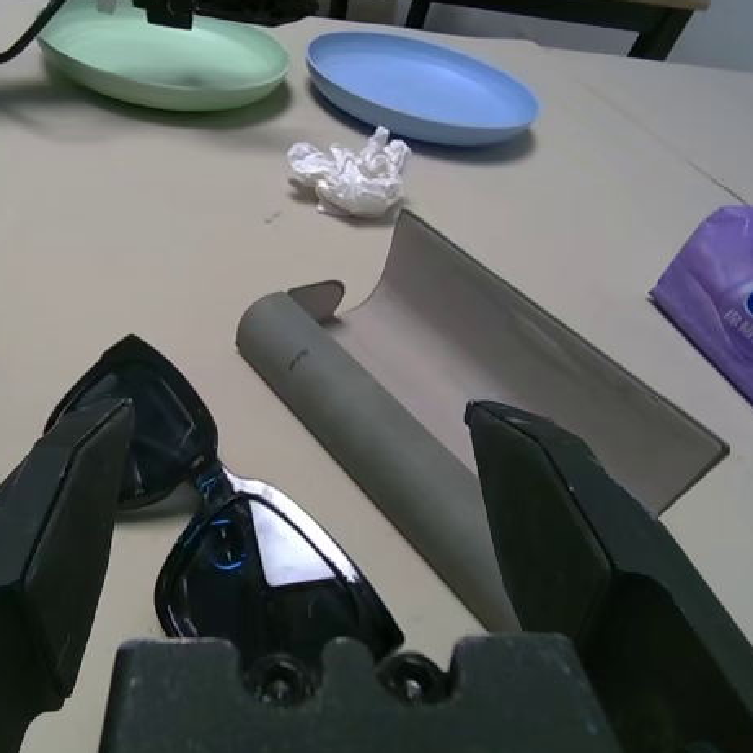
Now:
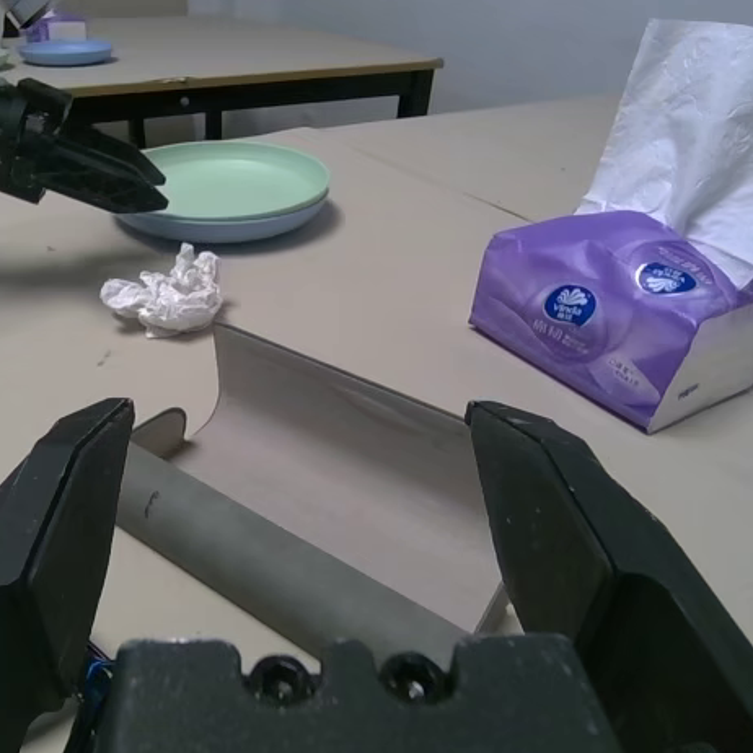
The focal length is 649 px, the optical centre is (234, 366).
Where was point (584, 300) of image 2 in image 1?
out of view
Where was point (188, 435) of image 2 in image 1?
[338, 312]
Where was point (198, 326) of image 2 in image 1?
[369, 214]
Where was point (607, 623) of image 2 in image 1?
on the gripper
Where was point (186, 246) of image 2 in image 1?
[382, 130]
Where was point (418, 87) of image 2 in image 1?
[666, 27]
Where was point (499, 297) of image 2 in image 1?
[698, 275]
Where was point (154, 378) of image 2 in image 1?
[316, 250]
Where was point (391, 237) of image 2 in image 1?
[590, 183]
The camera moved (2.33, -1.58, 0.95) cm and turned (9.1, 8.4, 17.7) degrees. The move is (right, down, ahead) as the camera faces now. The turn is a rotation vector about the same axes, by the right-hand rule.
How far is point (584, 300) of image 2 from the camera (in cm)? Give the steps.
Same point in image 1: out of view, so can't triangulate
Estimated depth: about 32.4 cm
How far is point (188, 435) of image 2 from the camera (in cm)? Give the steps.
Same point in image 1: (338, 312)
Lens distortion: small
Without the rotation = (338, 312) rotated by (-9.1, -8.4, -17.7) degrees = (238, 400)
Shift in x = 238 - 188 = 50 px
Pixels from centre = 238 - 234 = 4 px
Depth = (focal length * move right - pixels from centre * move ahead) / shift = (649 * 2.33 - 4 * 0.95) / 50 = (1512.17 - 3.8) / 50 = 1508.37 / 50 = 30.2 cm
